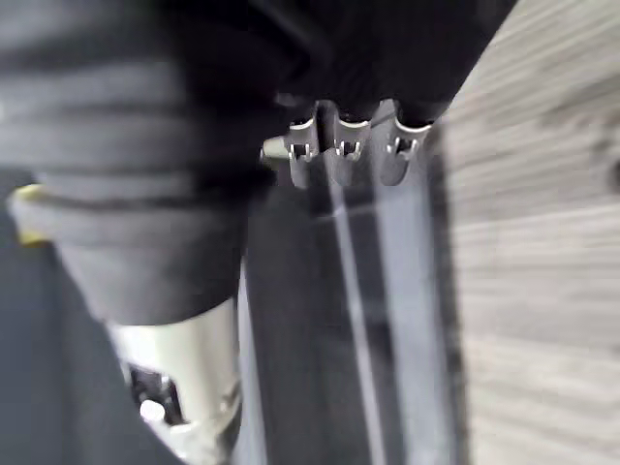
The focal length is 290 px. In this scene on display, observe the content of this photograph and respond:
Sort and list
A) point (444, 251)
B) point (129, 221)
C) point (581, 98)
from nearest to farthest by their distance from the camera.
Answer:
1. point (129, 221)
2. point (581, 98)
3. point (444, 251)

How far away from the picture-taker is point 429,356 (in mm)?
605

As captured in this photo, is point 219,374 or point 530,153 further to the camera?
point 530,153

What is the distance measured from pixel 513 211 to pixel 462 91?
10.32 inches

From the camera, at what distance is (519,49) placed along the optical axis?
517 millimetres

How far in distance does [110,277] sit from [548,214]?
0.664 metres

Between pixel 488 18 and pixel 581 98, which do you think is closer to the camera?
pixel 488 18

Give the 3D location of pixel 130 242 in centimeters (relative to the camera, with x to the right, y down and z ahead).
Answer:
(-3.6, 0.0, 6.1)

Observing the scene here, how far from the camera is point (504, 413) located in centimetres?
60.7

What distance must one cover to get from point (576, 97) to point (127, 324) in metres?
0.686

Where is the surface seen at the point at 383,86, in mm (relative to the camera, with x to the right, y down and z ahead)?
(21, -42, 78)

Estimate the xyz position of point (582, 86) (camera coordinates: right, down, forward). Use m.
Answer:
(0.453, -0.255, 0.464)

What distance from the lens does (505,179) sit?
1.844 feet

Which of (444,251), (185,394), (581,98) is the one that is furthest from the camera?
(444,251)

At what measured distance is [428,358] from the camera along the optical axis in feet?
1.950

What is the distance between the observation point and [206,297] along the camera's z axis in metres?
0.080

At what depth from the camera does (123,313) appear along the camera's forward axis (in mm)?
77

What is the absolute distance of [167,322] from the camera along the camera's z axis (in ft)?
0.262

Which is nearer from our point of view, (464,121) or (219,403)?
(219,403)

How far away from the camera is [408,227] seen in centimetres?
57.2

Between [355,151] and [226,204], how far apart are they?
0.100 metres

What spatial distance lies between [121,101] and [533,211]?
0.668 metres
